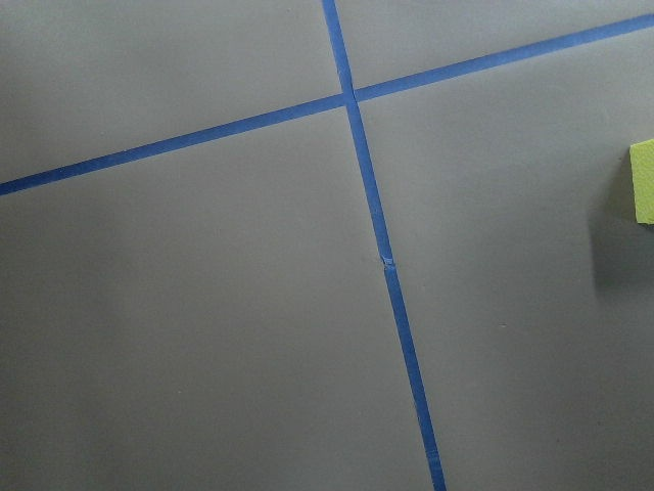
Pixel (x=364, y=345) sits 0.387 m from the camera.
The estimated depth of pixel (x=445, y=69) from the camera is 0.368 m.
From where the picture was taken, pixel (x=369, y=284) is about 0.383 m away.
The direct distance between pixel (x=108, y=35) and pixel (x=267, y=104) works out to 0.143 m.
From where the picture was taken, pixel (x=217, y=357) is about 0.397 m away.
